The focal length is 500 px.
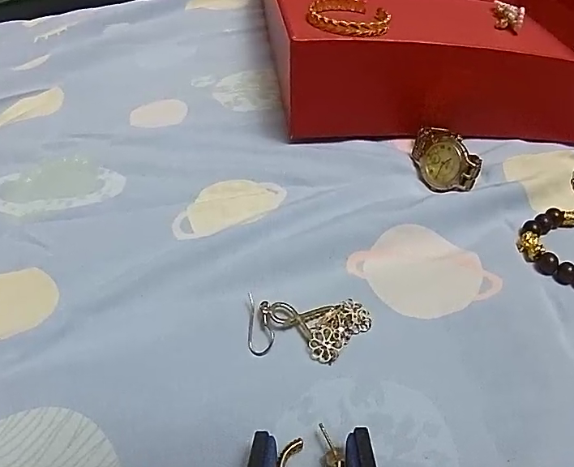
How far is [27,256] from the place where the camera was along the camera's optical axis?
0.579ft

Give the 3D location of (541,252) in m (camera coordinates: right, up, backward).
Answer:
(0.095, -0.004, -0.171)

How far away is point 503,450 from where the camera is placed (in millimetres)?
121

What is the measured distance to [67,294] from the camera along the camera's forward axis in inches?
6.40

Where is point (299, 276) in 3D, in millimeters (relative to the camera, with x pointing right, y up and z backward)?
(4, -14, -167)

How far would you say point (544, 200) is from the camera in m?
0.197

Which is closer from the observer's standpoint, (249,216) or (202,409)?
(202,409)

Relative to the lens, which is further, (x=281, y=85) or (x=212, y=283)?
(x=281, y=85)

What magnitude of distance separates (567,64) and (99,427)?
23.7 centimetres

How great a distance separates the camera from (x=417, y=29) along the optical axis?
333mm

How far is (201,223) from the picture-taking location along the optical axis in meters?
0.186

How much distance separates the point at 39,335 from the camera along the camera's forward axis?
150 millimetres

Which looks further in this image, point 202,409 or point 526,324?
point 526,324

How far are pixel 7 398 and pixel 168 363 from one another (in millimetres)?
54

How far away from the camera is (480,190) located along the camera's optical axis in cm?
19.8

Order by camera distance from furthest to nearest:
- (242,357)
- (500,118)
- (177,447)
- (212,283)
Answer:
(500,118), (212,283), (242,357), (177,447)

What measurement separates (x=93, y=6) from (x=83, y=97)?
71.6cm

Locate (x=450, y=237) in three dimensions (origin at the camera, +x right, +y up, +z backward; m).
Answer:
(0.060, 0.000, -0.180)

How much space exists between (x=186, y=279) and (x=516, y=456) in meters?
0.118

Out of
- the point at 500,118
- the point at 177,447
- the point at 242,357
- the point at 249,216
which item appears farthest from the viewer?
the point at 500,118

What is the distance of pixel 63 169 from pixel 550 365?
0.214m

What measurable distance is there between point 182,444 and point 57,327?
0.061m

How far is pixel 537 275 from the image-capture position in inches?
6.62
